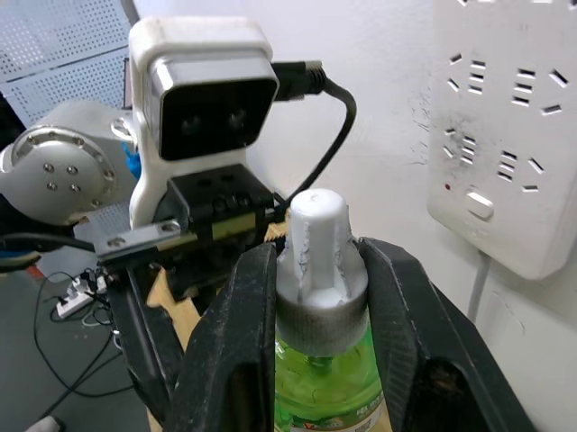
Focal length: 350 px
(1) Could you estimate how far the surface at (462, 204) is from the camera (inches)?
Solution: Around 9.7 in.
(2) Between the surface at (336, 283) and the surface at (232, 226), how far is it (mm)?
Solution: It's about 71 mm.
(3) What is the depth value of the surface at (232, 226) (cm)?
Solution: About 14.5 cm from the camera.
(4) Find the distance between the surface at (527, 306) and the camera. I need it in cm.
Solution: Roughly 26.6 cm from the viewpoint.
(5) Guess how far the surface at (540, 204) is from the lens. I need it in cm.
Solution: 19.0 cm, roughly.
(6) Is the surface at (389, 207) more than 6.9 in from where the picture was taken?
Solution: yes
